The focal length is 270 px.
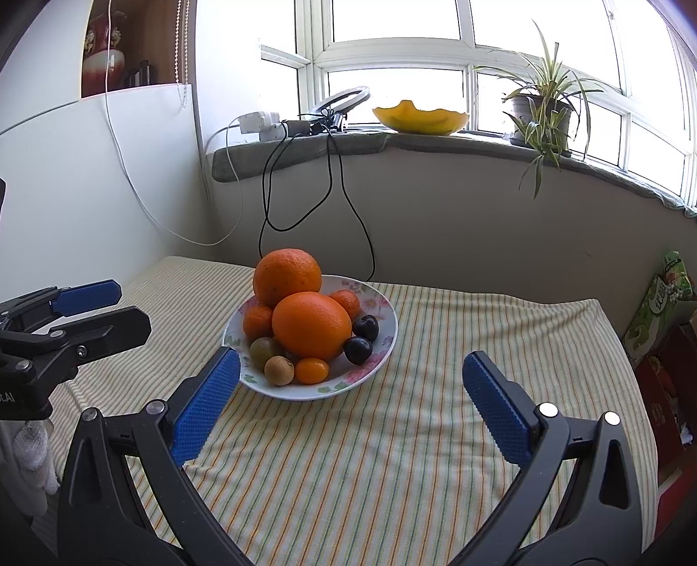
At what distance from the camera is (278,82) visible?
86.3 cm

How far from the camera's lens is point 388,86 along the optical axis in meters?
0.982

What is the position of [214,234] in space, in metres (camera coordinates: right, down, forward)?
(-0.367, -0.130, 0.664)

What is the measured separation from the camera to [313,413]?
0.211 meters

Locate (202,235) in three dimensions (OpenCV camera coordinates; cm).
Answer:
(-37.9, -12.2, 62.0)

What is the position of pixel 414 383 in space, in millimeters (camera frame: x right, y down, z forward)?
(61, 93, 233)

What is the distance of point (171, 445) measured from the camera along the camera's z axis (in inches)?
2.14

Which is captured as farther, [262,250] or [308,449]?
[262,250]

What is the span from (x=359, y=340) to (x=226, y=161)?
53.7 cm

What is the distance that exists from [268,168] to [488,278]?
510 millimetres

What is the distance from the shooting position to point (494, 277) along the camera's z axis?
50.5cm

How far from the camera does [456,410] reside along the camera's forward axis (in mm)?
202

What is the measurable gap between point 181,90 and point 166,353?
0.590 meters

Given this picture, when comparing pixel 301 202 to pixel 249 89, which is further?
pixel 249 89

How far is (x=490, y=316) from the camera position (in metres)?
0.291

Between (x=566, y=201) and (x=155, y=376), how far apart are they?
699mm

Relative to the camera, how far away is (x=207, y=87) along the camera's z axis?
48.6 centimetres

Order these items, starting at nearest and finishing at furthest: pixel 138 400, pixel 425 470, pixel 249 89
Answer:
pixel 425 470
pixel 138 400
pixel 249 89

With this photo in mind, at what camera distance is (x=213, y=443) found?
17.9 centimetres

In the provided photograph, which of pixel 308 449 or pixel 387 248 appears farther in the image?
pixel 387 248

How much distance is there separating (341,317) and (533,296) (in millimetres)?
489

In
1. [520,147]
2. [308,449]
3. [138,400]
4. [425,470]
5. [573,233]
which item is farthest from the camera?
[573,233]

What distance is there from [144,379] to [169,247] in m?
0.394
